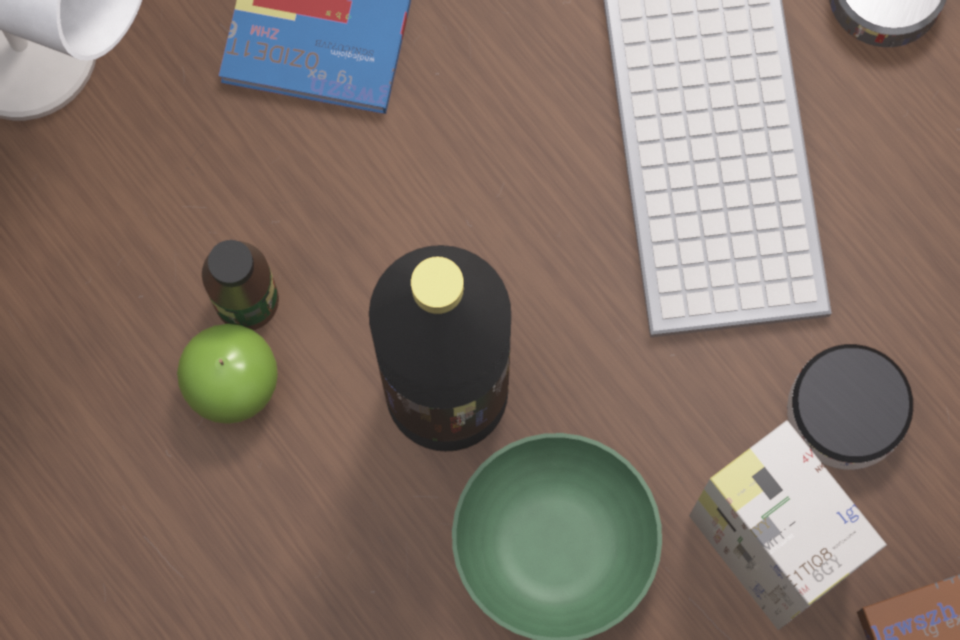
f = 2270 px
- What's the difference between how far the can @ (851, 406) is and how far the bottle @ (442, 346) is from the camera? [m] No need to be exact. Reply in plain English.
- The can @ (851, 406) is farther by 0.2 m.
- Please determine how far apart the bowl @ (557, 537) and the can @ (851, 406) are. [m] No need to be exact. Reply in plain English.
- I'd say 0.2 m.
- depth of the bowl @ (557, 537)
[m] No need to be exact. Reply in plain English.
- Looks like 1.6 m.
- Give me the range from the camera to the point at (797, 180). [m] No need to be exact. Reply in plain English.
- I'd estimate 1.6 m.
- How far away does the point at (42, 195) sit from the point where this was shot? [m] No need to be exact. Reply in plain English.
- It's about 1.7 m away.
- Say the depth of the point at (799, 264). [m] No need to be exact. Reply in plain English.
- About 1.6 m from the camera.
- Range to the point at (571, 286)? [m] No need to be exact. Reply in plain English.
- It's about 1.6 m away.
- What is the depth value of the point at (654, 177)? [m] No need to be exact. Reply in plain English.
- 1.6 m from the camera.
